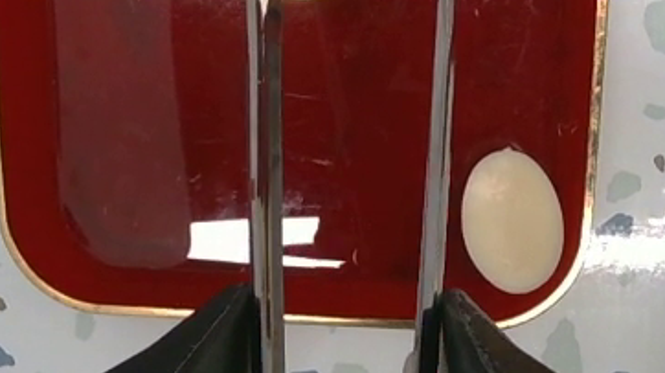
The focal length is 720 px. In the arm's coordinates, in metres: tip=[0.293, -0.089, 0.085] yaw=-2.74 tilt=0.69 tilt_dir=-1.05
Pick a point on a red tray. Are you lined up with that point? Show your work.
Red tray: at (98, 13)
Spot straight below the gripper: (375, 229)
Error right in the image: about -0.083 m
Error up in the image: about 0.063 m
Image right, in the arm's axes = (cos(yaw), sin(yaw)) = (cos(-2.74), sin(-2.74)) = (-0.920, -0.391)
Image up, in the arm's axes = (-sin(yaw), cos(yaw)) = (0.391, -0.920)
Move = error right * image right + error up * image up = -0.083 * (-0.920, -0.391) + 0.063 * (0.391, -0.920) = (0.101, -0.026) m
Goal = tip + move = (0.293, -0.089) + (0.101, -0.026) = (0.394, -0.115) m
Distance to move = sqrt(0.101^2 + (-0.026)^2) = 0.104 m
Lined up (within 0.02 m)? 0.104 >= 0.02, so no
